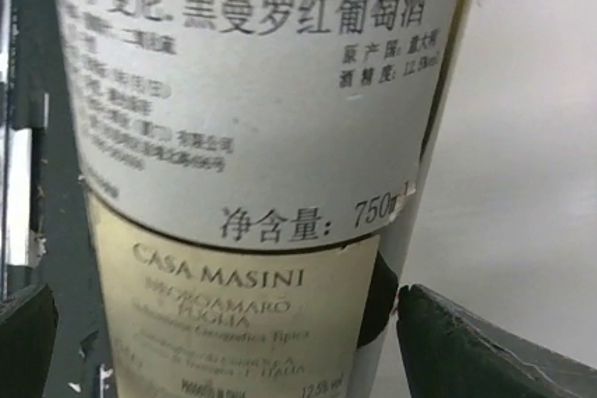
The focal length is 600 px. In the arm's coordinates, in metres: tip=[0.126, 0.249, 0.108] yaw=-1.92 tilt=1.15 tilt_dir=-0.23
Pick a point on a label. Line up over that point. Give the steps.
Label: pixel (242, 240)
Spot straight below the gripper: (223, 296)
Error right in the picture ≈ 0.018 m
Error up in the picture ≈ 0.001 m
Picture right, in the arm's axes = (cos(yaw), sin(yaw)) = (cos(-1.92), sin(-1.92)) = (-0.342, -0.940)
Picture up, in the arm's axes = (-sin(yaw), cos(yaw)) = (0.940, -0.342)
Move = error right × picture right + error up × picture up = 0.018 × (-0.342, -0.940) + 0.001 × (0.940, -0.342) = (-0.005, -0.017) m
New position = tip + move = (0.126, 0.249) + (-0.005, -0.017) = (0.121, 0.232) m
Length of the move = √((-0.005)² + (-0.017)²) = 0.018 m
Lined up to begin with (within 0.02 m)? 0.018 < 0.02, so yes
